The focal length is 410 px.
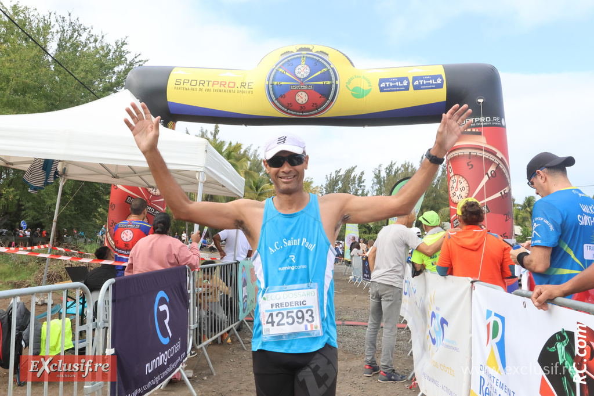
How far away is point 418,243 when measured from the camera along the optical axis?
15.8 ft

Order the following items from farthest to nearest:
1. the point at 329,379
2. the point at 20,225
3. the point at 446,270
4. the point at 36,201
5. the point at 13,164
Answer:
1. the point at 20,225
2. the point at 36,201
3. the point at 13,164
4. the point at 446,270
5. the point at 329,379

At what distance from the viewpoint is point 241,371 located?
511cm

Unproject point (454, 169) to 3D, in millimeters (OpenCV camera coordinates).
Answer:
(3466, -619, 9039)

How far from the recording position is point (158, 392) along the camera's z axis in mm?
4312

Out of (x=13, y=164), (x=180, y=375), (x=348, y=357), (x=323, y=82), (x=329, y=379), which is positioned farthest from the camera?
(x=323, y=82)

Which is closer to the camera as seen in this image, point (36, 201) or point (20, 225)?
point (36, 201)

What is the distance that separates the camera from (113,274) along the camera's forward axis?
5000 millimetres

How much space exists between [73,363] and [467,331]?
9.56ft

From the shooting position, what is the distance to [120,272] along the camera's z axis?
5707 mm

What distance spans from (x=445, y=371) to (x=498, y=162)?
20.8ft

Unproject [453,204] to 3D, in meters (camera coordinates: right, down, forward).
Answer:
(3.43, 0.13, 8.98)

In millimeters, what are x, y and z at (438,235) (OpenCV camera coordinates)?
(1674, 443, 4867)

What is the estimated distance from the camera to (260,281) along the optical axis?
197cm

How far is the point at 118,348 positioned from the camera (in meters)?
2.84

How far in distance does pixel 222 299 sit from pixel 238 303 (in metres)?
0.54

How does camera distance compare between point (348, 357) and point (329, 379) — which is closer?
point (329, 379)

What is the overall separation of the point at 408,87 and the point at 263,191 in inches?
794

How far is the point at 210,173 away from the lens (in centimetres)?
545

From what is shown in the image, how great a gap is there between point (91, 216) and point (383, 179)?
41.9 metres

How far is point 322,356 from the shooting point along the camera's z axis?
1900 millimetres

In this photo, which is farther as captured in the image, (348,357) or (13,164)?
(13,164)

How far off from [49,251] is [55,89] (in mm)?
11573
